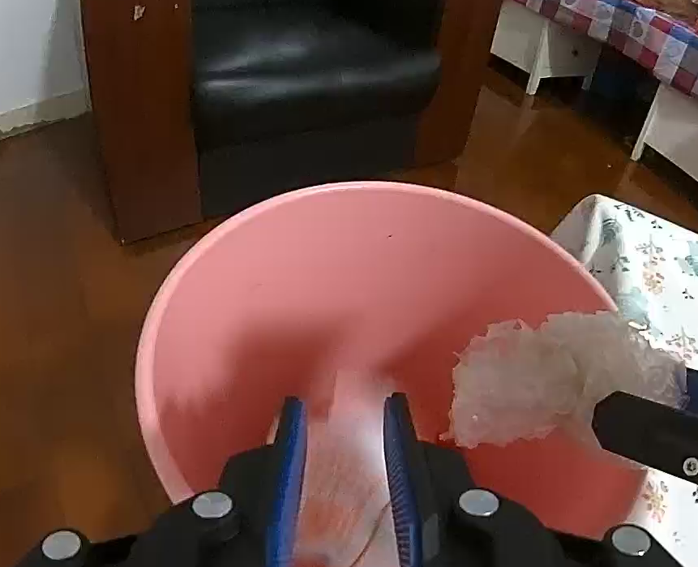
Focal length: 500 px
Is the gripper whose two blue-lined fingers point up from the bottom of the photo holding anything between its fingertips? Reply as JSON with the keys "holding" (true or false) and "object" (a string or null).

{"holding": false, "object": null}

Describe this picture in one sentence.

A gripper's dark jaws reach over a round pink plastic container on a shiny brown floor, with a crumpled, translucent whitish item at the right and a black seat with wooden sides behind.

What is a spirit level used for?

It is used to check whether a surface is perfectly horizontal or vertical.

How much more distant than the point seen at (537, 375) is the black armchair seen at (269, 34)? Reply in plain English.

How much farther the black armchair seen at (269, 34) is than the point seen at (537, 375) from the camera: 85.0 cm.

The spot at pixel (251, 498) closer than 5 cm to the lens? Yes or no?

No

